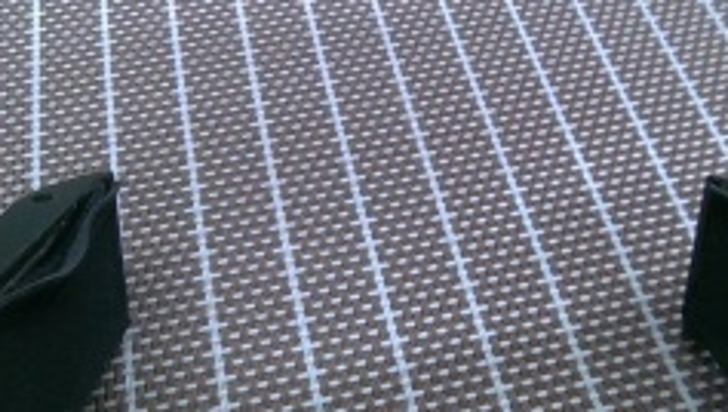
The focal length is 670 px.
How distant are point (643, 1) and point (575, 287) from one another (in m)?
0.063

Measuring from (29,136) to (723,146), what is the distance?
0.393 feet

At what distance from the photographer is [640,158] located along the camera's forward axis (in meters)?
0.114

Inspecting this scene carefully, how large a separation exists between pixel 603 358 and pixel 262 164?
0.200ft

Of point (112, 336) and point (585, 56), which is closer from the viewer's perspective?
point (112, 336)

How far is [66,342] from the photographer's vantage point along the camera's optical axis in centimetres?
7.3

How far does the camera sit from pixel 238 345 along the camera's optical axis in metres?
0.099

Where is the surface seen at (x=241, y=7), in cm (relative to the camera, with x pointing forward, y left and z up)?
(12.7, 2.4, 3.8)

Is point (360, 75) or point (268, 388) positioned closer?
point (268, 388)

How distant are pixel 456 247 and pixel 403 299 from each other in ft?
0.040

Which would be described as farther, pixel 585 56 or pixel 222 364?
pixel 585 56

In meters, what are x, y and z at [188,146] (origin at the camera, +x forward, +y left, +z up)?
(0.113, 0.030, 0.010)

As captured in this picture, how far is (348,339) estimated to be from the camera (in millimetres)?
100

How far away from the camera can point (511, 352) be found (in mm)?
100

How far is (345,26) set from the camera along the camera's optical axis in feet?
0.411

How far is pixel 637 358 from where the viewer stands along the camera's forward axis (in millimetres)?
100

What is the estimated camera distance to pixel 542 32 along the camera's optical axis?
4.95 inches

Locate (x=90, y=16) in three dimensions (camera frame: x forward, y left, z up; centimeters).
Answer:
(12.4, 5.2, 3.6)

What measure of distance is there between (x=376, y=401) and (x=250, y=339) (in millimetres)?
20

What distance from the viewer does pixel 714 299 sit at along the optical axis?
3.37 inches

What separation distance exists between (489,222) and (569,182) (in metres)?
0.016
